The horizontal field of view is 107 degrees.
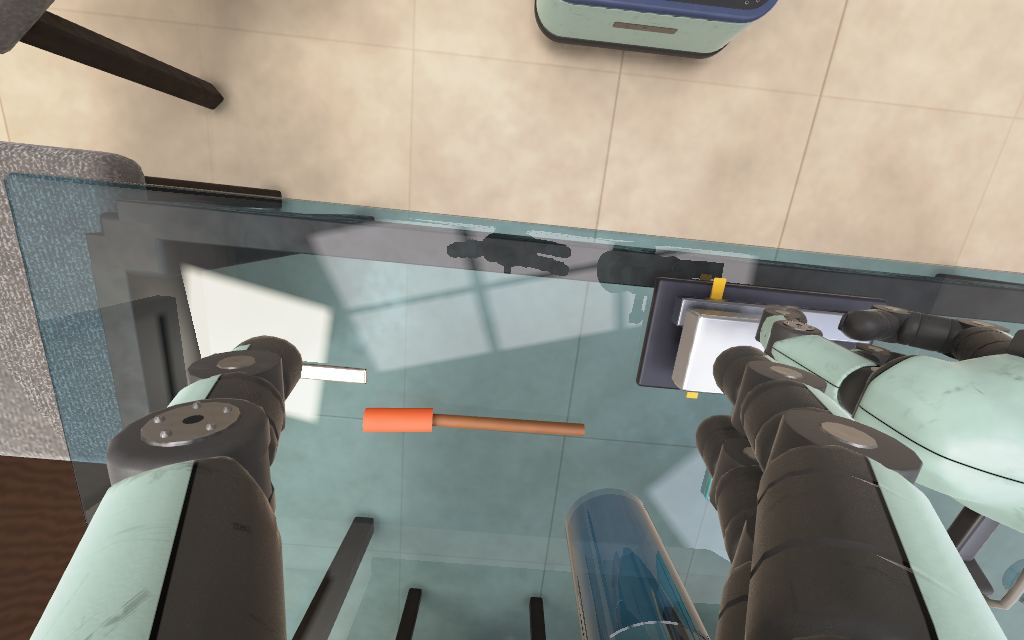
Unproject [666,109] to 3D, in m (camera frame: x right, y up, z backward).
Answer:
(0.421, 0.573, -1.038)

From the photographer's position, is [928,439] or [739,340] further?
[739,340]

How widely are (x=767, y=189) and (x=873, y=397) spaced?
3.778ft

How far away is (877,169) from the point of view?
108.1 centimetres

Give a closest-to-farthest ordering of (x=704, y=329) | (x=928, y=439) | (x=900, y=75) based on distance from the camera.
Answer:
(x=928, y=439) < (x=704, y=329) < (x=900, y=75)

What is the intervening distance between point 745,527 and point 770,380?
43 millimetres

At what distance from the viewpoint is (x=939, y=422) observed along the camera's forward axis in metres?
0.154

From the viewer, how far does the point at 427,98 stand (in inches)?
40.52

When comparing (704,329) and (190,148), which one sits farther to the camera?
(190,148)

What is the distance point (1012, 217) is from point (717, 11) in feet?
3.804

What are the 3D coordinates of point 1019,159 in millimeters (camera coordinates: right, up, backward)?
(1431, 453, -1075)

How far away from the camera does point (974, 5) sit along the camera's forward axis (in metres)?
0.978

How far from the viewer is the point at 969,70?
1.016 m

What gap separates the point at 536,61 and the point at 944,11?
105.4cm

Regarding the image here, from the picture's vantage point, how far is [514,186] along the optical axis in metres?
1.089

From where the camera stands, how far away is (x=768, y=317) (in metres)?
0.280

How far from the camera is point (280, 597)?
60 mm

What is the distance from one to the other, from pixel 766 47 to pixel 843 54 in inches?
8.15

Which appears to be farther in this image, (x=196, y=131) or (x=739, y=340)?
(x=196, y=131)

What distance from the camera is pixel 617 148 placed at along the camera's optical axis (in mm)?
1064

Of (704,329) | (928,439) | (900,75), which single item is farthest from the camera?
(900,75)

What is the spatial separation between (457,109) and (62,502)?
1.565m

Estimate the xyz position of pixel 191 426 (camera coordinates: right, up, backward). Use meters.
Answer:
(-0.068, -0.022, -0.080)
